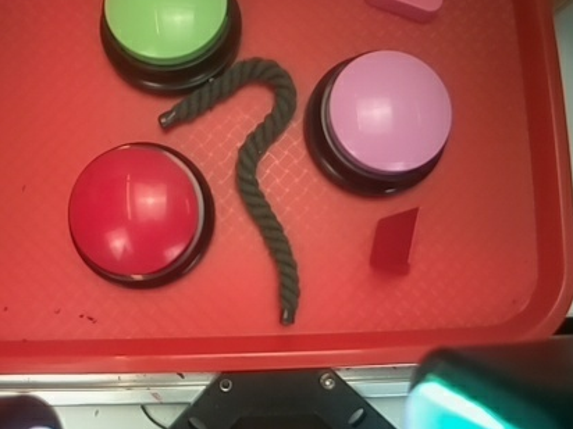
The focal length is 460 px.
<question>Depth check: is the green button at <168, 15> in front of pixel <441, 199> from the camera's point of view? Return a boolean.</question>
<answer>true</answer>
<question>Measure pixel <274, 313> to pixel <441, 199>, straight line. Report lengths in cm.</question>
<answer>13</answer>
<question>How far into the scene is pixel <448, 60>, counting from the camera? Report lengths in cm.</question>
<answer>31</answer>
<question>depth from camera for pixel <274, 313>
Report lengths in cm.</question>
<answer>28</answer>
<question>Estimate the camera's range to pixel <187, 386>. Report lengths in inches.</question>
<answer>11</answer>
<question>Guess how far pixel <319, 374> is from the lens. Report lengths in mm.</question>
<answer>261</answer>
